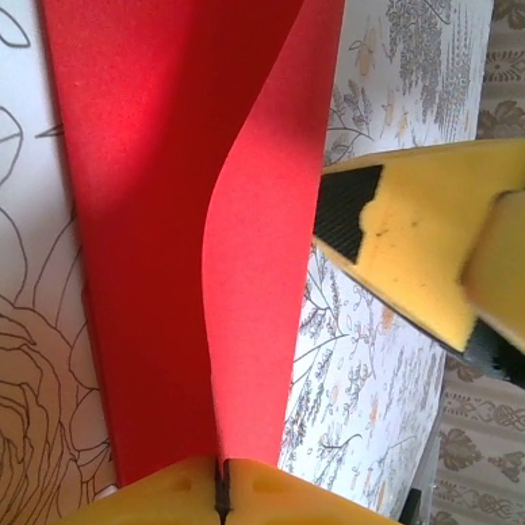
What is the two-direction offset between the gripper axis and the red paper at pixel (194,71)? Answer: 0.5 cm left, then 6.7 cm up
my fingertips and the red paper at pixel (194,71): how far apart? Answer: 7.1 cm
